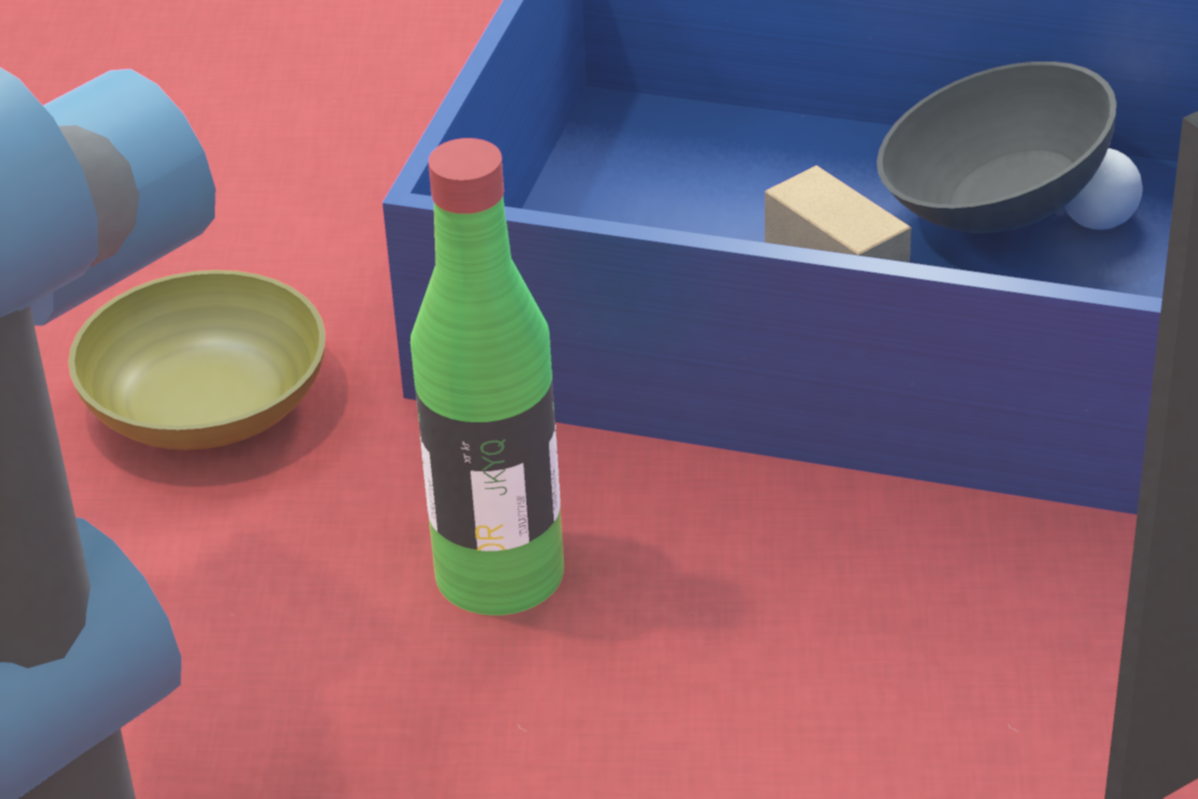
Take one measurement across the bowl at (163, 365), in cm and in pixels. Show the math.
Actual size ≈ 12.5 cm
Endpoints: (73, 381), (324, 339)
Size in the image = sqrt((324 - 73)^2 + (381 - 339)^2) = 254 px
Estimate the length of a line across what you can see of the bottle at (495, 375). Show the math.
Actual size ≈ 5.9 cm
Endpoints: (415, 381), (551, 371)
Size in the image = sqrt((551 - 415)^2 + (381 - 371)^2) = 136 px
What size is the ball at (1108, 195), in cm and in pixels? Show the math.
Actual size ≈ 4.0 cm
Endpoints: (1085, 226), (1133, 165)
Size in the image = sqrt((1133 - 1085)^2 + (226 - 165)^2) = 78 px
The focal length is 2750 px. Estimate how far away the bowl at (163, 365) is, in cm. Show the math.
Distance from the camera = focal length * actual size / size in the image = 2750 * 12.5 / 254 = 135.3 cm
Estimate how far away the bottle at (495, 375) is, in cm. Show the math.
Distance from the camera = focal length * actual size / size in the image = 2750 * 5.9 / 136 = 119.3 cm
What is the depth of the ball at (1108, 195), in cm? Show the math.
Distance from the camera = focal length * actual size / size in the image = 2750 * 4.0 / 78 = 141.0 cm
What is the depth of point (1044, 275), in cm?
142.8
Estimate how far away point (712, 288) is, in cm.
127.5
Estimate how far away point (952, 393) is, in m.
1.273
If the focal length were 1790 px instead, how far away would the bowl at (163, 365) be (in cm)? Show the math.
Distance from the camera = focal length * actual size / size in the image = 1790 * 12.5 / 254 = 88.1 cm
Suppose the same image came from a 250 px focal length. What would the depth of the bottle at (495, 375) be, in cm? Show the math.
Distance from the camera = focal length * actual size / size in the image = 250 * 5.9 / 136 = 10.8 cm
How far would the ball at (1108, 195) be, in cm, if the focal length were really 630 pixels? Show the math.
Distance from the camera = focal length * actual size / size in the image = 630 * 4.0 / 78 = 32.3 cm
